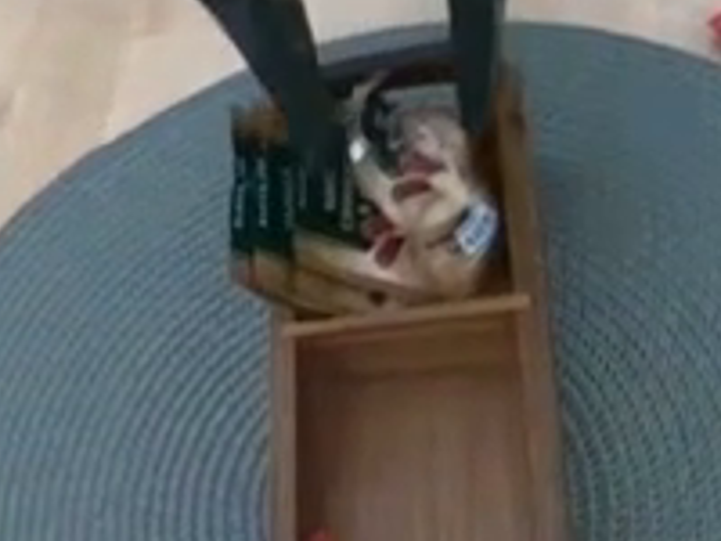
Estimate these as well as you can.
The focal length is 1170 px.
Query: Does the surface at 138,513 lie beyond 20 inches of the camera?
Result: nope
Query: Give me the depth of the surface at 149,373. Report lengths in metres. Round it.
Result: 0.40 metres
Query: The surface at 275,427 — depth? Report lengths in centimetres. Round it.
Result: 32 centimetres
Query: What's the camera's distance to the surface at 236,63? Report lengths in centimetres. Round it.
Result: 46 centimetres
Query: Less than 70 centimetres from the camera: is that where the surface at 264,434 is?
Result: yep
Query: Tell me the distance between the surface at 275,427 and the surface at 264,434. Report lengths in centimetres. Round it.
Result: 6 centimetres
